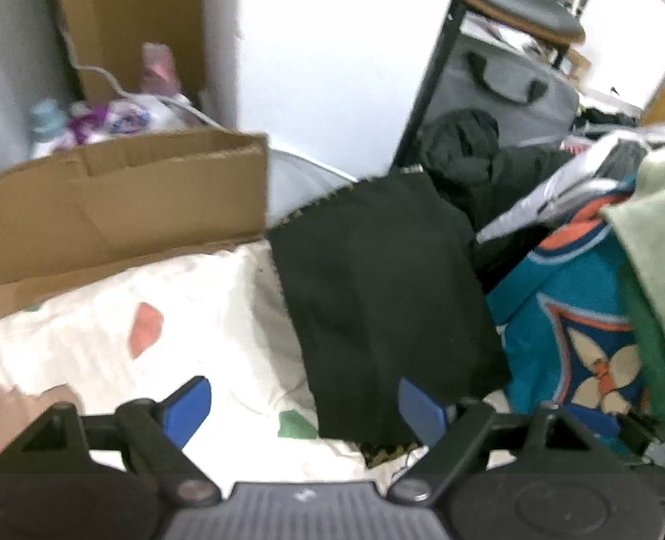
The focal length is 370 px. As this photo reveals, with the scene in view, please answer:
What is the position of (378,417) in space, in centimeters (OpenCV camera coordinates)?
(4.7, 14.5, 33.3)

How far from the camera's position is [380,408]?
333 millimetres

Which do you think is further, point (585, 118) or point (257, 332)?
point (585, 118)

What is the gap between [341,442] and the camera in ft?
1.22

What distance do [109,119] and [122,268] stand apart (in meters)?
0.22

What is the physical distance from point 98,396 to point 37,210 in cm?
25.5

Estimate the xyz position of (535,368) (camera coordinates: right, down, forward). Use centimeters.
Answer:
(21.2, 9.9, 32.0)

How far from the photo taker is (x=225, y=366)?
0.40 metres

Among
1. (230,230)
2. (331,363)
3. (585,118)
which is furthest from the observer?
(585,118)

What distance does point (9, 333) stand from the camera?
353mm

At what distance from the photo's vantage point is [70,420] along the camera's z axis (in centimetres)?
6.8

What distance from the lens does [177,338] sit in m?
0.41

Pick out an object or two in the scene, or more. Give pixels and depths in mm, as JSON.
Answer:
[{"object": "grey bag", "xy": [507, 90], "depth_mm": 579}, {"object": "white bed sheet", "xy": [110, 343], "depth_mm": 388}, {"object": "teal patterned cloth", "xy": [571, 343], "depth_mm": 272}, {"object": "folded black garment", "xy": [383, 293], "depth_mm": 374}, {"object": "flattened cardboard box", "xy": [85, 214], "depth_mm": 385}]

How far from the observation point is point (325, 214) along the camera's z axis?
0.43 metres

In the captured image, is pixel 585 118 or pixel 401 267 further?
pixel 585 118

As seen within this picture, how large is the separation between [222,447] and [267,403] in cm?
7.4

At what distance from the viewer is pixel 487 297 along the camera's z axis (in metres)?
0.38

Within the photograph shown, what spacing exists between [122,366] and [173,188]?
23.1 cm
